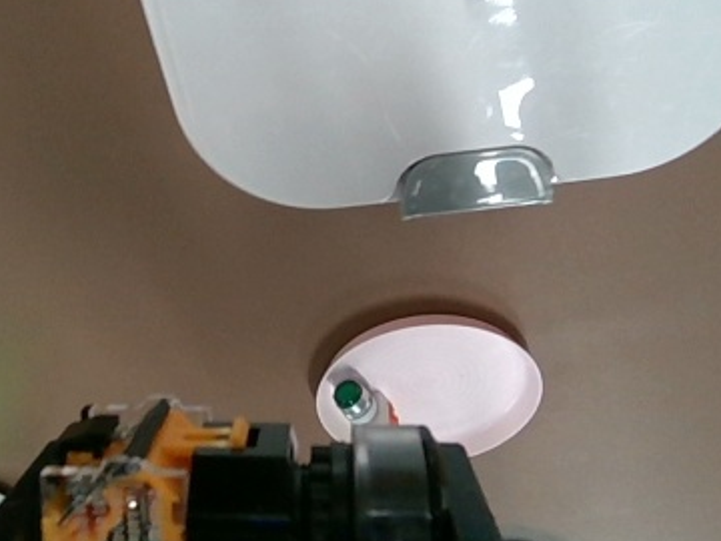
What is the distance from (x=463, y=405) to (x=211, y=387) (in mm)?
211

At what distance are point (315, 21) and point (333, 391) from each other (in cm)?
40.7

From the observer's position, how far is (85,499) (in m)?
0.12

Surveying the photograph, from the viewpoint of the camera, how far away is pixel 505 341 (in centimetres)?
60.5

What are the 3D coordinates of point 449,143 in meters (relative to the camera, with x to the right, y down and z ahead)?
(0.036, -0.052, 0.316)

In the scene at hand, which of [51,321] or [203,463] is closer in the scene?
[203,463]

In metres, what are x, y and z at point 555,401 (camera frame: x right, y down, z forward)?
(0.164, 0.110, 0.683)

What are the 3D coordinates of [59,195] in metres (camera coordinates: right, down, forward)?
(-0.201, -0.050, 0.502)

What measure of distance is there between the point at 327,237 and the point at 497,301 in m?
0.14

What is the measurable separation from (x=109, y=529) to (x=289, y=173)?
0.22m

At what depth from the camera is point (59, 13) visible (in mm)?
415

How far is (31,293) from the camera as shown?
0.56m

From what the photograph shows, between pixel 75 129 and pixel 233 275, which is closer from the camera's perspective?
pixel 75 129

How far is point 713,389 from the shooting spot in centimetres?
68.2

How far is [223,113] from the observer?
303mm

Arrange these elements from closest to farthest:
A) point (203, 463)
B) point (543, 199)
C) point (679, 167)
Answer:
point (203, 463) → point (543, 199) → point (679, 167)

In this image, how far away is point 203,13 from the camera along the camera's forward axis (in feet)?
0.90

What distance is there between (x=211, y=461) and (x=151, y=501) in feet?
0.04

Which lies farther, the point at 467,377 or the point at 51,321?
the point at 467,377

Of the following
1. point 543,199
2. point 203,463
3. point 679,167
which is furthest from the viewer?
point 679,167

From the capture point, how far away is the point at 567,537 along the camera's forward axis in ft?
2.77

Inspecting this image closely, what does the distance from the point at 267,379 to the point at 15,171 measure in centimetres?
26.6

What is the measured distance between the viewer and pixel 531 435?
717 mm
